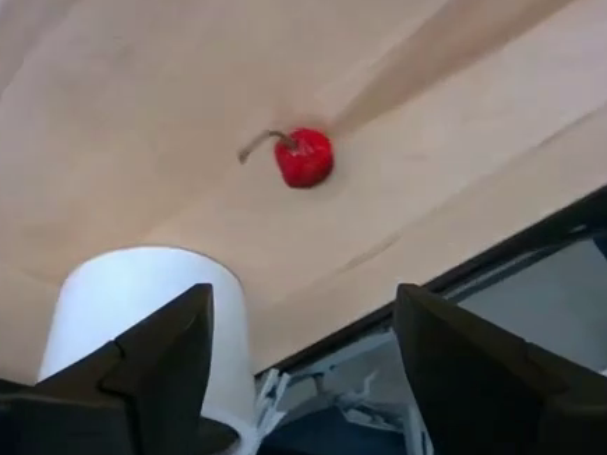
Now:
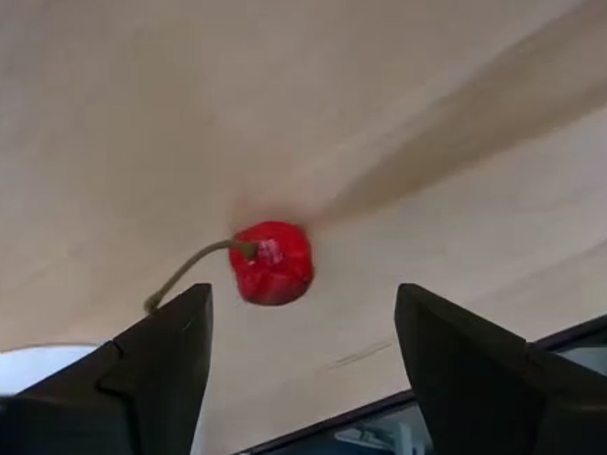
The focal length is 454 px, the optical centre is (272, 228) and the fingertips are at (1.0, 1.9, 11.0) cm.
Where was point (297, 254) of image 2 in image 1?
[322, 147]
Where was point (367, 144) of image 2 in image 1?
[368, 67]
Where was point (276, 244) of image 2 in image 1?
[307, 141]
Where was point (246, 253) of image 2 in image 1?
[288, 144]
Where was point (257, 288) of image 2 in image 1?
[295, 172]
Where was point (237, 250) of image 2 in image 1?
[284, 142]
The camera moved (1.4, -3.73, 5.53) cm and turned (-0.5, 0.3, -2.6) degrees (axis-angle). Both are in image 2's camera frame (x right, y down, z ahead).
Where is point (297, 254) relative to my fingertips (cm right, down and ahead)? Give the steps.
Same point in image 1: (322, 147)
Lens distortion: small
Without the rotation = (322, 147) rotated by (0.5, -0.3, 2.6) degrees = (323, 145)
Parallax in y = 145 - 254 = -109 px
Pixels from centre = 145 - 228 = -83 px
Depth = (focal length · move down - pixels from centre · move ahead) / parallax = (454 · (-3.73) - (-83) · 5.53) / (-109) = (-1693.42 - (-458.99)) / (-109) = -1234.43 / (-109) = 11.3 cm
Right of the camera = (x - centre x) · depth / focal length = (297 - 272) · 11.3 / 454 = 0.6 cm
Down from the camera = (y - centre y) · depth / focal length = (254 - 228) · 11.3 / 454 = 0.6 cm
Offset = (right, down, depth) - fingertips = (0.6, 0.6, 11.3) - (1.0, 1.9, 11.0) = (-0.4, -1.3, 0.3) cm
If I closed now, would that point be between the fingertips? maybe
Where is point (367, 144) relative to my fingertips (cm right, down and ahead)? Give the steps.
Same point in image 1: (368, 67)
Lens distortion: small
Without the rotation = (368, 67) rotated by (0.5, -0.3, 2.6) degrees = (373, 67)
Parallax in y = 67 - 144 = -77 px
Pixels from centre = 67 - 228 = -161 px
Depth = (focal length · move down - pixels from centre · move ahead) / parallax = (454 · (-3.73) - (-161) · 5.53) / (-77) = (-1693.42 - (-890.33)) / (-77) = -803.09 / (-77) = 10.4 cm
Right of the camera = (x - centre x) · depth / focal length = (367 - 272) · 10.4 / 454 = 2.2 cm
Down from the camera = (y - centre y) · depth / focal length = (144 - 228) · 10.4 / 454 = -1.9 cm
Offset = (right, down, depth) - fingertips = (2.2, -1.9, 10.4) - (1.0, 1.9, 11.0) = (1.2, -3.8, -0.6) cm
If I closed now, would that point be between the fingertips? no
